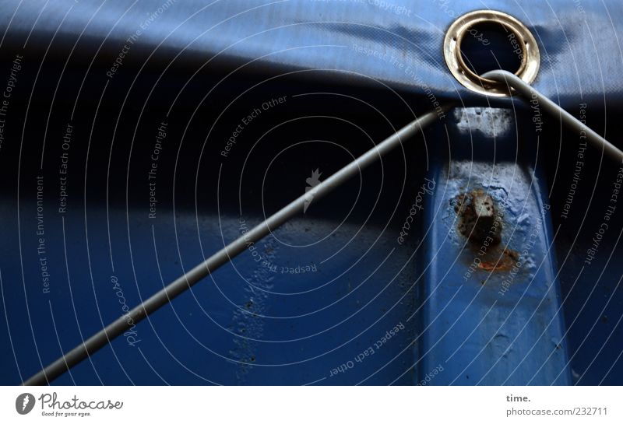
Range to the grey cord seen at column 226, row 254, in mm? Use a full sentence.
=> The grey cord seen at column 226, row 254 sits 381 mm from the camera.
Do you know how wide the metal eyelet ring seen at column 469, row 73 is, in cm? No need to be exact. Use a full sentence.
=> Width-wise, the metal eyelet ring seen at column 469, row 73 comes in at 4 cm.
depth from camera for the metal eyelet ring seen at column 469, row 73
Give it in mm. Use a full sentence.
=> Seen from the camera, the metal eyelet ring seen at column 469, row 73 lies at a depth of 420 mm.
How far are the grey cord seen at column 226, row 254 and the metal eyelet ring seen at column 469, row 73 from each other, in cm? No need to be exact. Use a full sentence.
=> The distance separating the grey cord seen at column 226, row 254 and the metal eyelet ring seen at column 469, row 73 is roughly 13 cm.
